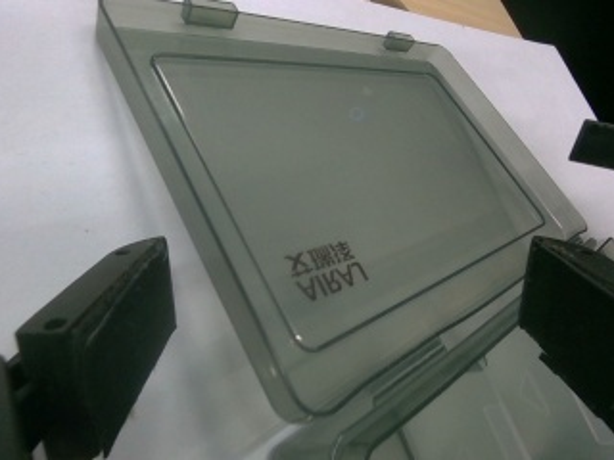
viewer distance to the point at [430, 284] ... 7 in
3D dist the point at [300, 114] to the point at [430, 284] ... 3 in
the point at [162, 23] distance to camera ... 6 in
